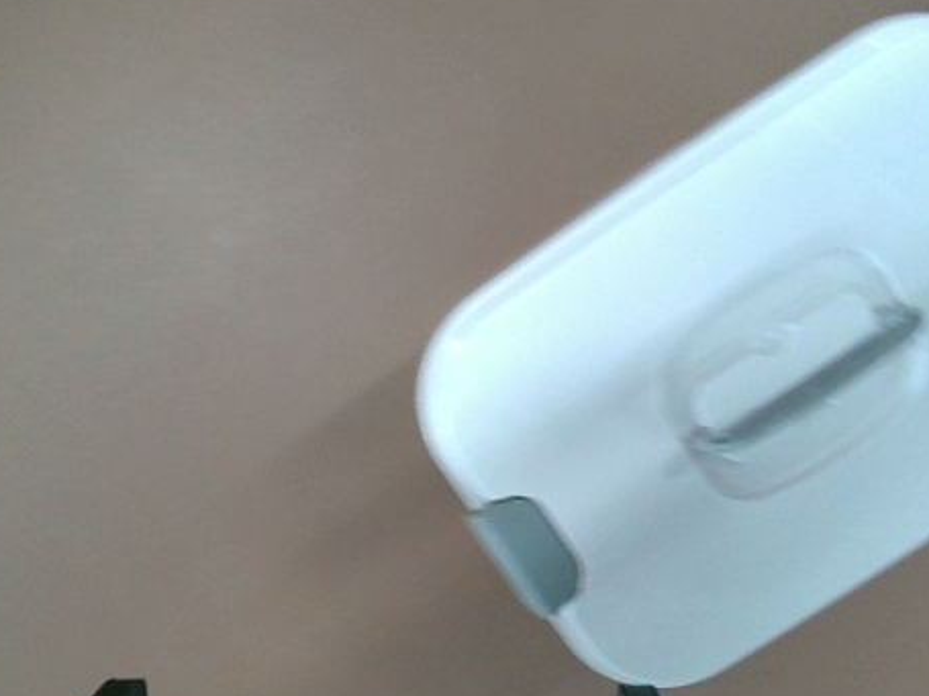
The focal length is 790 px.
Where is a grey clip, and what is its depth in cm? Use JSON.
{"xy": [525, 548], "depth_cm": 38.6}
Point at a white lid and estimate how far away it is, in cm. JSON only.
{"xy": [785, 358], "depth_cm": 38.3}
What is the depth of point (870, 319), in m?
0.38
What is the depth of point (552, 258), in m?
0.37
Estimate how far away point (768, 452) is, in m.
0.39
